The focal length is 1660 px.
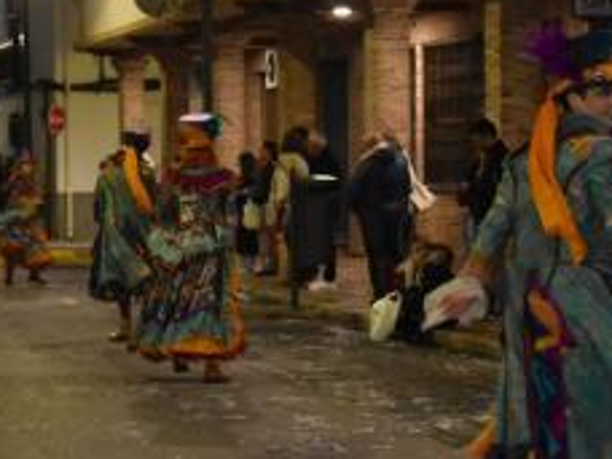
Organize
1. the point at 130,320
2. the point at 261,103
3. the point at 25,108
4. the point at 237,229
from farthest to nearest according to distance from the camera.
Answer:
the point at 25,108 → the point at 261,103 → the point at 237,229 → the point at 130,320

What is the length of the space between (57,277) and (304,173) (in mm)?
5914

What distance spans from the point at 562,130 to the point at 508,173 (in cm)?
34

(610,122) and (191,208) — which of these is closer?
(610,122)

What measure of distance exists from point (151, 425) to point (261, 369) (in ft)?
9.26

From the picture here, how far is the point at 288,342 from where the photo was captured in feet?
49.9

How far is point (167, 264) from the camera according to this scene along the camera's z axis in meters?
12.2

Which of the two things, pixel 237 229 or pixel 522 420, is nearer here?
pixel 522 420

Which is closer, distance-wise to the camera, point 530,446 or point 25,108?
point 530,446

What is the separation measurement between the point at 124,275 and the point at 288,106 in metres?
9.00

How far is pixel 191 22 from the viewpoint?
2631 cm

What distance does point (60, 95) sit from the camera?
35823 mm

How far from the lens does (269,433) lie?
10.2 metres

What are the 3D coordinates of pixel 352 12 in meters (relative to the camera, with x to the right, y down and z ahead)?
(0.62, -2.90, 22.20)

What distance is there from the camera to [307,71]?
76.0ft

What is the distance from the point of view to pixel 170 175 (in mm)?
12589

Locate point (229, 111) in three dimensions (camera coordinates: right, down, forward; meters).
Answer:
(-1.26, -1.93, 27.20)

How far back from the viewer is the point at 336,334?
51.8 ft

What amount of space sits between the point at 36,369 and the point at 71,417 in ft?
8.26

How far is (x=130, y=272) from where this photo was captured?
14.7 meters

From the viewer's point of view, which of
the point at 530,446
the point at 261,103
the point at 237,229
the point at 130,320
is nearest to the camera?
the point at 530,446

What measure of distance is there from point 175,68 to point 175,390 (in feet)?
59.6

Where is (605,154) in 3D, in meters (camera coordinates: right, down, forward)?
(1.17, -0.29, 6.53)
